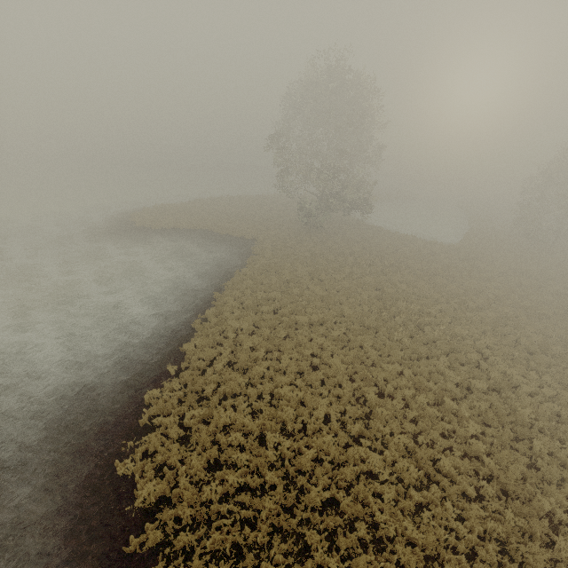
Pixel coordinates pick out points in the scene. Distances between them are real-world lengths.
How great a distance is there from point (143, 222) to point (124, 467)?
2900cm

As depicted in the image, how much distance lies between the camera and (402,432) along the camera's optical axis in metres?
11.7

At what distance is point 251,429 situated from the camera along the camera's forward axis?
36.3 feet

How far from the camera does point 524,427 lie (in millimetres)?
12359

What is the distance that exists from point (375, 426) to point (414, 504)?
2.86 meters

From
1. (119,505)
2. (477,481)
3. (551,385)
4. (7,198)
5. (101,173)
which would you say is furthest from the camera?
(101,173)

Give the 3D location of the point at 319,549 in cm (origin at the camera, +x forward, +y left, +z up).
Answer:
(776, -98, -726)

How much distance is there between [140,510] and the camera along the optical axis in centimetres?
856

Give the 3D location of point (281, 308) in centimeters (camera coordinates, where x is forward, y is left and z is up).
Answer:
(1923, 15, -165)

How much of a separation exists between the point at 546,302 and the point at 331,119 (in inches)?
991

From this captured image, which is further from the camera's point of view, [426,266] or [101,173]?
[101,173]

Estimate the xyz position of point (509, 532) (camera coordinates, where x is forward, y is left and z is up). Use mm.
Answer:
(8586, -6829, -7499)

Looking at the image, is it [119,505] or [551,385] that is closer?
[119,505]

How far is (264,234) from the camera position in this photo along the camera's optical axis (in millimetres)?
32719

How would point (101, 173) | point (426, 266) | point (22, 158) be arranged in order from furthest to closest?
point (22, 158) > point (101, 173) > point (426, 266)

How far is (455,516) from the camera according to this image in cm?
866

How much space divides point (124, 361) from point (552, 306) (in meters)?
30.0

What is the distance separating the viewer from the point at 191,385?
12.7 meters

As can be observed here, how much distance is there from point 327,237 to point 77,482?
29690mm

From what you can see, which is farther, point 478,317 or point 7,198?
point 7,198

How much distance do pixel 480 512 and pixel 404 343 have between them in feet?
28.0

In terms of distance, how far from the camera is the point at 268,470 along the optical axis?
389 inches
